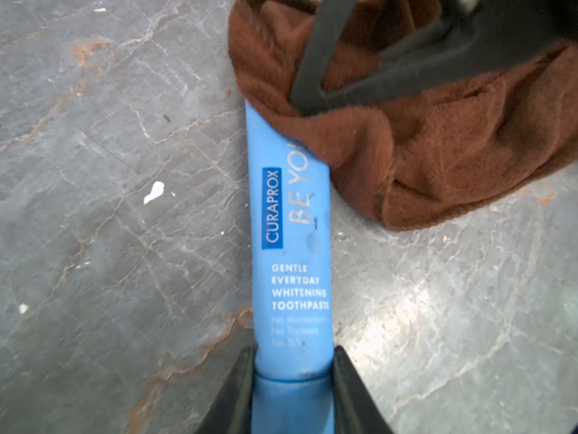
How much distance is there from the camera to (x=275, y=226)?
3.57 inches

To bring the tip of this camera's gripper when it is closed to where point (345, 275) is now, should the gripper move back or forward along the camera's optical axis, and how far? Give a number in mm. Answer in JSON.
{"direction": "forward", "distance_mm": 18}

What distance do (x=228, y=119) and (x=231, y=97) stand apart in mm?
13

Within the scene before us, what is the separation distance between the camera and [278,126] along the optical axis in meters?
0.104

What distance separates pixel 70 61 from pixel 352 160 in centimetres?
14.9

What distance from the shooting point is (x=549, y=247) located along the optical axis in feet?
0.417

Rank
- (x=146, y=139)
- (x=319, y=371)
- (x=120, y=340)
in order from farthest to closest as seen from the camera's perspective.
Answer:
(x=146, y=139) > (x=120, y=340) > (x=319, y=371)

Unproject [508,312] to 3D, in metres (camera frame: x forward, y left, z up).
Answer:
(0.117, -0.107, -0.044)

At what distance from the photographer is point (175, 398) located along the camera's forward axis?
96 mm

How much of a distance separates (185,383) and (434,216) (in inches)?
5.19

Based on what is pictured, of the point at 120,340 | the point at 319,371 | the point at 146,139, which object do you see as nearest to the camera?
the point at 319,371

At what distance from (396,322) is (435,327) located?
0.019 m

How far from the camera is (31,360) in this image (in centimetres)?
9.4

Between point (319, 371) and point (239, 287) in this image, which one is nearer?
point (319, 371)

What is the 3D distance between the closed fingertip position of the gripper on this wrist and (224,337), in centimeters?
3.0

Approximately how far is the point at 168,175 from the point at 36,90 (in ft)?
0.253

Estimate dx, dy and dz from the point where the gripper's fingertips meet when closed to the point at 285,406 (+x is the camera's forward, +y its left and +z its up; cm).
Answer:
(-2.1, 0.2, -0.3)

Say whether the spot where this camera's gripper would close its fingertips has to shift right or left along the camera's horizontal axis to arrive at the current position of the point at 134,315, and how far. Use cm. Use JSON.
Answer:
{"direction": "left", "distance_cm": 6.5}

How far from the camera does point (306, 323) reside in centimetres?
8.1

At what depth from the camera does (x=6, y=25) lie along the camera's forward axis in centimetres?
12.7

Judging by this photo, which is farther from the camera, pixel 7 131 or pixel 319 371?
pixel 7 131

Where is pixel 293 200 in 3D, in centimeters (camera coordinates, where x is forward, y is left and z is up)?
(9.5, -0.2, 0.6)

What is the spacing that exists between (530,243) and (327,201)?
115 millimetres

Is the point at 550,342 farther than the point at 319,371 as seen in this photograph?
Yes

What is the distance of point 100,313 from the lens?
0.100 metres

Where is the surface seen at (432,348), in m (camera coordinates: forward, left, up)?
(0.109, -0.066, -0.056)

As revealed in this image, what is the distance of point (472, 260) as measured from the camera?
0.121 meters
